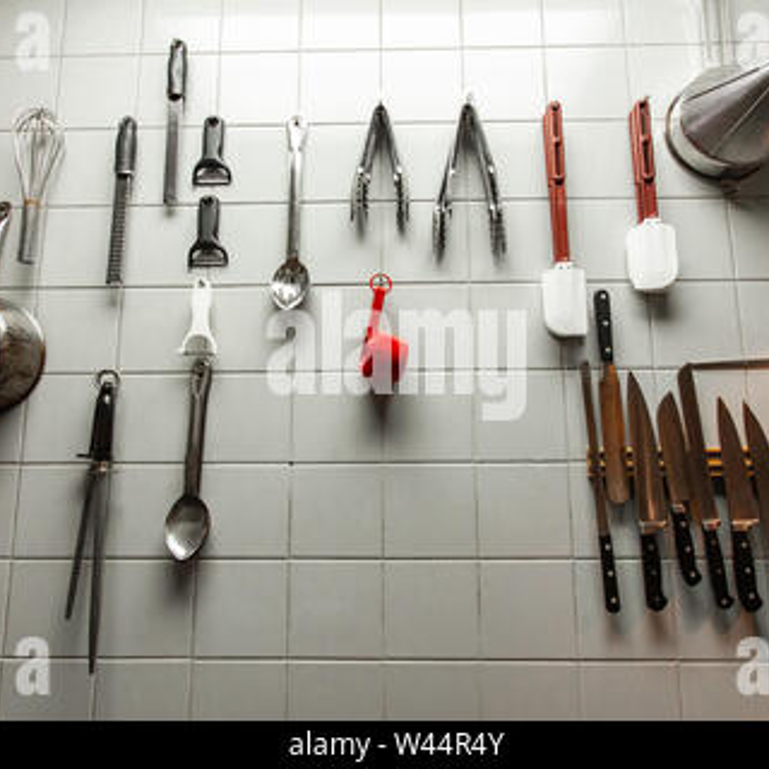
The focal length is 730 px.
So how long's the wire whisk? Use feet. No need to be exact. Tell me briefly.
Answer:
Probably 1 ft.
